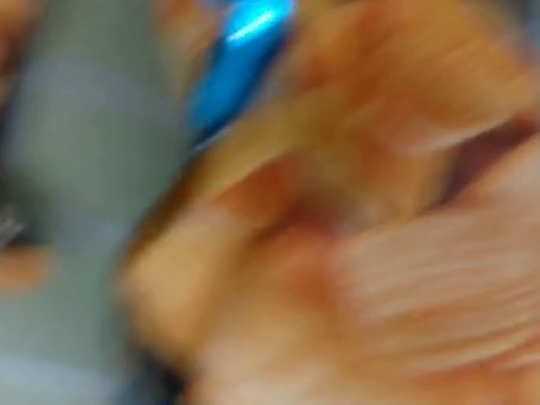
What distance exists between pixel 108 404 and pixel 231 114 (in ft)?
0.265

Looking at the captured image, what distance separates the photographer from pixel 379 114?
214 mm

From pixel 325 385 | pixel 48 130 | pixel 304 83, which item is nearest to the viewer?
pixel 325 385

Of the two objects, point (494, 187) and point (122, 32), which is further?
point (122, 32)

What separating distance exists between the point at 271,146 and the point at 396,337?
0.046m

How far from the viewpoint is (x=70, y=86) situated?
0.251m

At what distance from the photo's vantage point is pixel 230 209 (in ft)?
0.629

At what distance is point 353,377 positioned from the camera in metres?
0.182

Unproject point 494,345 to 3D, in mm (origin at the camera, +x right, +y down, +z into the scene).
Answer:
(46, 29, 199)

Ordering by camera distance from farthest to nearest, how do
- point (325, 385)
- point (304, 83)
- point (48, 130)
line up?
point (48, 130) → point (304, 83) → point (325, 385)

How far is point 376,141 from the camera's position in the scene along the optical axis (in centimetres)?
20.9

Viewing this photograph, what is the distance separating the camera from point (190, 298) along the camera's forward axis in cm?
18.9

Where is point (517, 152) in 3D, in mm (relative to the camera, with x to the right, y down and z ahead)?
(57, -11, 229)

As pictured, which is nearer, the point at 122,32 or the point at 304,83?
the point at 304,83

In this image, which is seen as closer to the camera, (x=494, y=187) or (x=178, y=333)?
(x=178, y=333)

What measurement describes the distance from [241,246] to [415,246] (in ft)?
0.117

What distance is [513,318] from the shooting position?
20.5cm

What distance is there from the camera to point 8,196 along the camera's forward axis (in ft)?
0.784

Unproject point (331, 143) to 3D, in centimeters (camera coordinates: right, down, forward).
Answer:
(1.3, -1.2, 20.3)

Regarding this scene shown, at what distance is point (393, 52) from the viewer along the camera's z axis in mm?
227

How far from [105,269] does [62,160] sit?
3.0cm

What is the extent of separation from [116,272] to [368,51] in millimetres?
83
